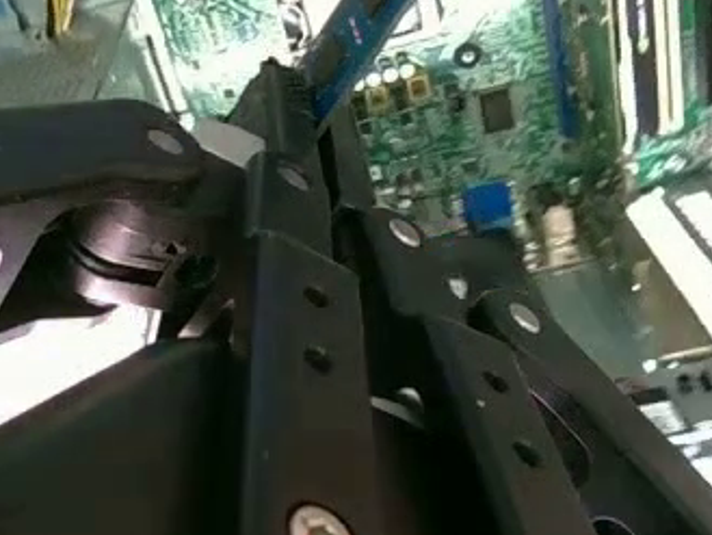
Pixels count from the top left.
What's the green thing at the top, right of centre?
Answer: It's a circuit board with electronic components on it.
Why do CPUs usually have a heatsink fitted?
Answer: It carries heat away from the CPU so it doesn't overheat.
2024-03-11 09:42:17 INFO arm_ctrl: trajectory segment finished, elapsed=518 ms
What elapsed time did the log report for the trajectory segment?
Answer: 518 ms
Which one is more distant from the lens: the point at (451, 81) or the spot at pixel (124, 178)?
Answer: The point at (451, 81).
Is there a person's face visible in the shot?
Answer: No, there's no face in view.
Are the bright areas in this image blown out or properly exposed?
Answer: Several bright areas are blown out to white.
